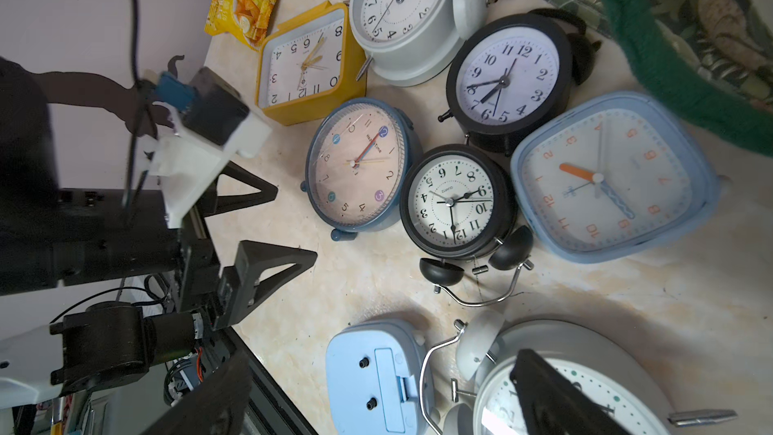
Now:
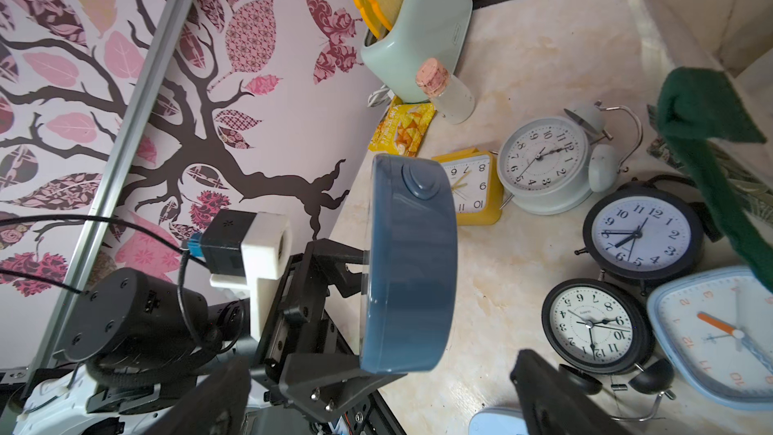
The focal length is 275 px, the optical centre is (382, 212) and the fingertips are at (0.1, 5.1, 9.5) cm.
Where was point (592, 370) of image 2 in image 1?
[452, 255]
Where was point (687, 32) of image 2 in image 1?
out of view
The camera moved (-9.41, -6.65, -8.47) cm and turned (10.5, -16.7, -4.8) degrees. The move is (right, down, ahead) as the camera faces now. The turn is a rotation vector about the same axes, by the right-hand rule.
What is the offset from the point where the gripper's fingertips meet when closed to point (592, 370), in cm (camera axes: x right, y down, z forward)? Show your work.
Same point in image 1: (452, 255)
Lens distortion: small
Corrected for the turn = (452, 255) rotated by (-10.5, 16.7, 4.8) degrees = (547, 329)
Disparity in x = 547 − 592 = -45 px
Pixels from centre = 547 − 382 = 165 px
Depth = (focal length × move right − pixels from centre × move ahead) / disparity = (275 × (-9.41) − 165 × (-8.47)) / (-45) = (-2587.75 − (-1397.55)) / (-45) = -1190.2 / (-45) = 26.4 cm
Right of the camera ≈ 20.2 cm
Down from the camera ≈ 14.1 cm
Offset = (right, down, depth) − fingertips = (20.2, 14.1, 26.4) − (0.1, 5.1, 9.5) = (20.1, 9.0, 16.9) cm
Is that point where the fingertips would close? no
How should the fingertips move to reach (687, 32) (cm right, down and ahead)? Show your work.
Same point in image 1: out of view, so can't triangulate
Estimated depth ≈ 14.3 cm
Right of the camera ≈ 16.0 cm
Down from the camera ≈ -8.8 cm
Offset = (right, down, depth) − fingertips = (16.0, -8.8, 14.3) − (0.1, 5.1, 9.5) = (15.9, -13.9, 4.8) cm
Is that point where the fingertips would close? no
